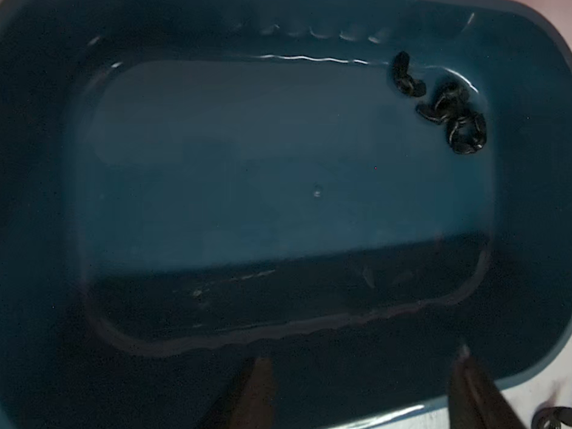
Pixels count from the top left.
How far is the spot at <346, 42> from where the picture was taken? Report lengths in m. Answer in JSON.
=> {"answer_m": 0.196}
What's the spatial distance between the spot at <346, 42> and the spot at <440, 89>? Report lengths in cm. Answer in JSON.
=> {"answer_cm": 6.8}
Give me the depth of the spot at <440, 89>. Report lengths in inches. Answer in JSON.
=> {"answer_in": 8.8}
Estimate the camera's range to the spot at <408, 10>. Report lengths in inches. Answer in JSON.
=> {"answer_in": 6.3}
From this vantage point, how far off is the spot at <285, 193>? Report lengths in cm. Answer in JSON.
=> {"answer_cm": 21.6}
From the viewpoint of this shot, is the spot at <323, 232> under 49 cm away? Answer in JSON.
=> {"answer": true}
